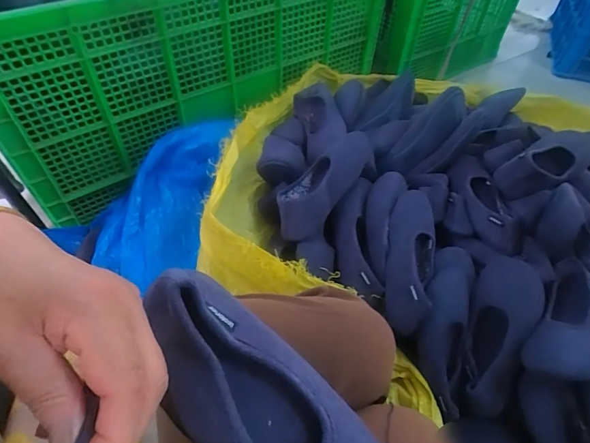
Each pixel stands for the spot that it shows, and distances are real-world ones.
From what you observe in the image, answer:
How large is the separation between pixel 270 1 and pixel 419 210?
23.30 inches

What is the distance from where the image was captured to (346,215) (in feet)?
2.33

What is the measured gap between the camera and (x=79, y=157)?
832mm

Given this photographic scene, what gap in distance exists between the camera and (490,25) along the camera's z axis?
5.387 ft

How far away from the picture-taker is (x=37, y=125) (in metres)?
0.74

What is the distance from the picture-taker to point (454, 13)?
4.662 ft

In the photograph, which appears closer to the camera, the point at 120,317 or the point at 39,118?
the point at 120,317

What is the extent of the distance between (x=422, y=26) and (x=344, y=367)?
1.39 metres

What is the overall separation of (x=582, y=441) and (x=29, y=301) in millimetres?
807

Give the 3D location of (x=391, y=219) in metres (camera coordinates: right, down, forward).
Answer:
(0.171, -0.004, 0.680)

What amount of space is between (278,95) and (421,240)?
477 millimetres

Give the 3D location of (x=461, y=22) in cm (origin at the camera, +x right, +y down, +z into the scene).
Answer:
(63.6, -75.8, 146.3)

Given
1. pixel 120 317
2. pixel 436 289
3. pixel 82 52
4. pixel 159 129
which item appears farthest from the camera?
pixel 159 129

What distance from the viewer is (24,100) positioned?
2.300 feet

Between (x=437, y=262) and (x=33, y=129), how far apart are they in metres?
0.81

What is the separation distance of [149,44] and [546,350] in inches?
34.74

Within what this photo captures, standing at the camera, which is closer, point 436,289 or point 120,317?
point 120,317

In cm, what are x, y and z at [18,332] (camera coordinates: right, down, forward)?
(-12.4, 5.0, 17.1)

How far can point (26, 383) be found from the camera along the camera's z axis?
172 millimetres

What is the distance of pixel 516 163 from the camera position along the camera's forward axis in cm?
73.2

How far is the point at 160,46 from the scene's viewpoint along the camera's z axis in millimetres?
787

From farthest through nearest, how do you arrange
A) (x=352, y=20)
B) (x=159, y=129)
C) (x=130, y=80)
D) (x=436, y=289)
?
1. (x=352, y=20)
2. (x=159, y=129)
3. (x=130, y=80)
4. (x=436, y=289)

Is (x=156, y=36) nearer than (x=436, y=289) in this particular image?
No
